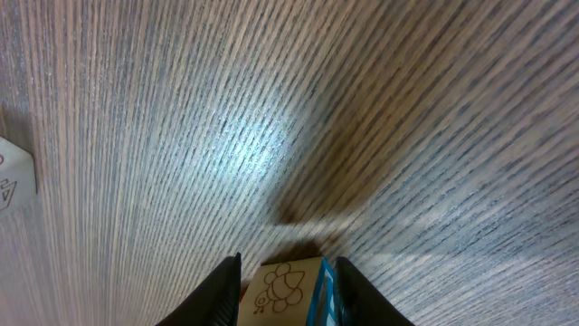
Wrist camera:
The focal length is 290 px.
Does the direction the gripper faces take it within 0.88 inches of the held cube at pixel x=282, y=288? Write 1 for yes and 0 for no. 1
